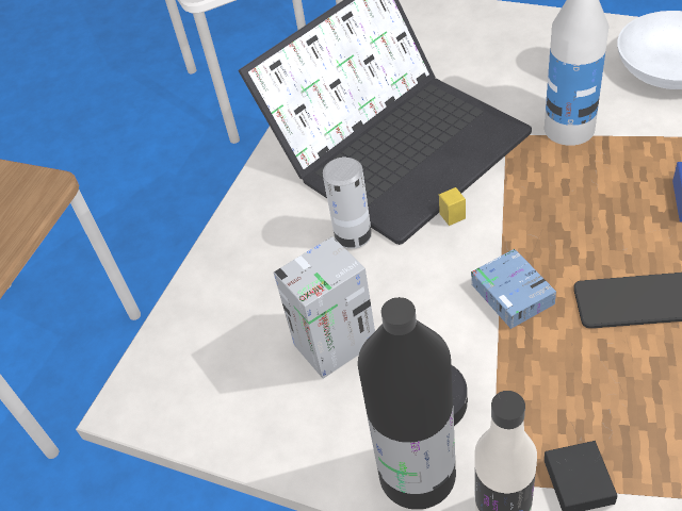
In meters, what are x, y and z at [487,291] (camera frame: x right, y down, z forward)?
(0.189, 0.046, 1.110)

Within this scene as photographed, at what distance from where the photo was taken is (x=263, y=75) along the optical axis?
4.123 ft

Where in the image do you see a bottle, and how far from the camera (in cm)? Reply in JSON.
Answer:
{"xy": [505, 459], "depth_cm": 80.6}

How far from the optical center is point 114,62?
2790 mm

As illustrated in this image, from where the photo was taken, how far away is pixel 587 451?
953 millimetres

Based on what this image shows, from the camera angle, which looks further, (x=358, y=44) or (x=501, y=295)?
(x=358, y=44)

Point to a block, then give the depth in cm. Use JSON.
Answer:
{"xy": [452, 207], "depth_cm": 119.7}

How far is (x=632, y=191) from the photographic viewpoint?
1225mm

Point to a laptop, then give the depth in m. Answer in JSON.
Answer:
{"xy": [377, 113], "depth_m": 1.369}

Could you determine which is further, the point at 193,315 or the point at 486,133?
the point at 486,133

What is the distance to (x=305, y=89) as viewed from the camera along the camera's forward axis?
1296mm

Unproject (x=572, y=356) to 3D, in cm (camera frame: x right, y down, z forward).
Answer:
(28.5, 12.4, 106.2)

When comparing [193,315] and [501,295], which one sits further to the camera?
[193,315]

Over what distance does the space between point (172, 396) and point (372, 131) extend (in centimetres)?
52.5

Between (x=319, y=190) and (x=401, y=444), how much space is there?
53.2 cm

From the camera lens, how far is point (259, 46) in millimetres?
2753

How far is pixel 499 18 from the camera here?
1.528m

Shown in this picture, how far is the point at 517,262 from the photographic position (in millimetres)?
1130

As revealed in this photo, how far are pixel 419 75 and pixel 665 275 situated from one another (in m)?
0.522

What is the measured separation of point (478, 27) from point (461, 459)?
83.3 centimetres

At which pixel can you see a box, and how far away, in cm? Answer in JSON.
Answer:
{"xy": [513, 287], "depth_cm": 110.4}
